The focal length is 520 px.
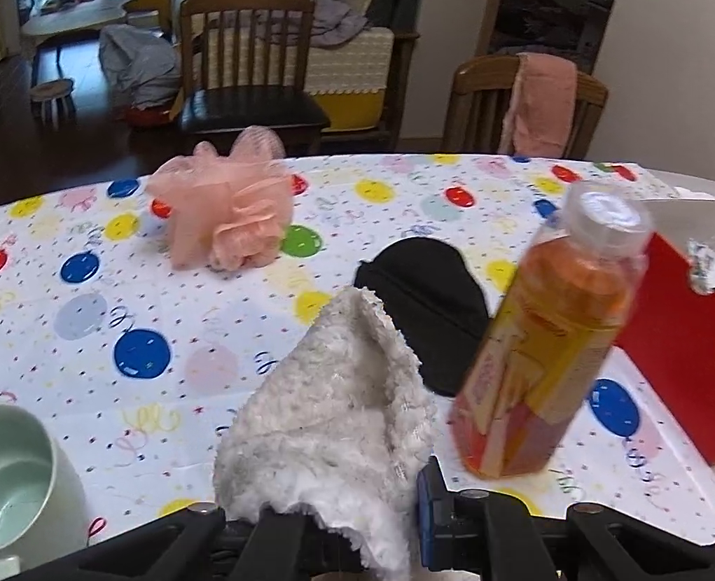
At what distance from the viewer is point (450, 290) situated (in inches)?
15.68

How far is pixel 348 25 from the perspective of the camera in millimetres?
1715

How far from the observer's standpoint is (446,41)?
6.561 ft

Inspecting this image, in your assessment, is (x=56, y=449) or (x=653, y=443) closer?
(x=56, y=449)

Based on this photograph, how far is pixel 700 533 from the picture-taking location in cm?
27.5

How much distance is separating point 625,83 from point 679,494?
1068 millimetres

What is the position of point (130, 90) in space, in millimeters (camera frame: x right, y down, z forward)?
(-1047, -938, 2137)

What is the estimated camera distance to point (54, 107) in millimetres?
2491

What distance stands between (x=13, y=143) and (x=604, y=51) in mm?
2635

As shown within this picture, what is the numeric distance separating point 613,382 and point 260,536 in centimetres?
37.2

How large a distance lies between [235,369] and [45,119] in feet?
9.383

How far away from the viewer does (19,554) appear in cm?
17.5

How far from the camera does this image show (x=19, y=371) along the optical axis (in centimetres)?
32.7

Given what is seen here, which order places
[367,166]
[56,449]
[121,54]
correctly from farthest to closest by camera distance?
[121,54] > [367,166] > [56,449]

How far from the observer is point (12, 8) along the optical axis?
3267mm

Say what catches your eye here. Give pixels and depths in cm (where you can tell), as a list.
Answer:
- orange drink bottle (554, 334): 23.0 cm
- worktop (50, 313): 37.4 cm
- pink mesh bath puff (225, 208)
- white fluffy cloth (330, 418)

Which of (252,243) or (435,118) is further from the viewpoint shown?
(435,118)

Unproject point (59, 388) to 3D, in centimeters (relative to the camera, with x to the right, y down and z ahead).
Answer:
(-21.0, 6.3, 32.1)
